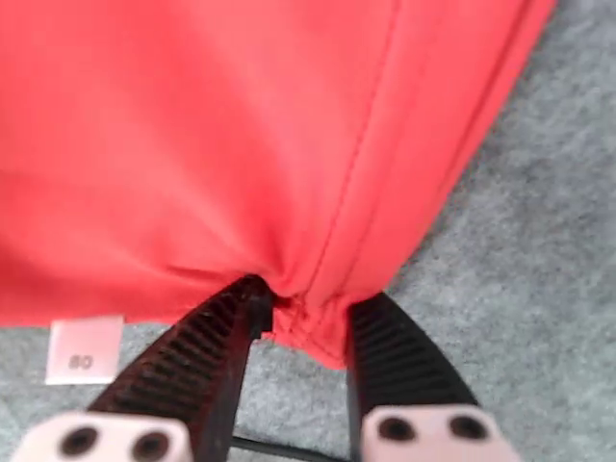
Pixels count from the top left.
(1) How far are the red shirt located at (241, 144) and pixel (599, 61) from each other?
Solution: distance from the red shirt located at (241, 144) to pixel (599, 61) is roughly 8 cm
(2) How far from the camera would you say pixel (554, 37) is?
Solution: Pixel (554, 37) sits 9 cm from the camera.
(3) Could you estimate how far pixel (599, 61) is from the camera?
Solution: Measured from the camera, pixel (599, 61) is 9 cm away.
